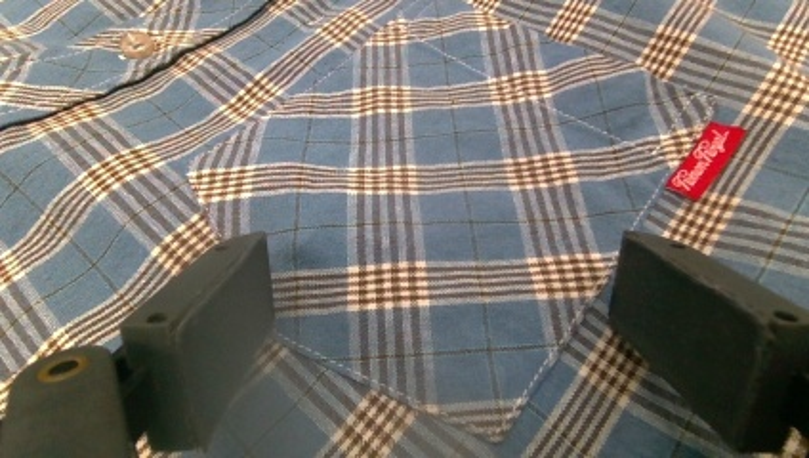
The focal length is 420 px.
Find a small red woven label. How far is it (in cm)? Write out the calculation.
Pixel: (705, 161)
Edge pixels: (693, 150), (721, 169)
Apparent span = √((721 - 693)² + (169 - 150)²) = 34 px
Real span ≈ 1.1 cm
Depth = focal length · real span / apparent span = 420 · 1.1 / 34 = 13.6 cm
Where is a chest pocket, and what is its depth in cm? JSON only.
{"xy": [430, 237], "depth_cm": 12.7}
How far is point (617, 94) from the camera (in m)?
0.153
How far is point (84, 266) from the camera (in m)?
0.128
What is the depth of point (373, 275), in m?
0.122
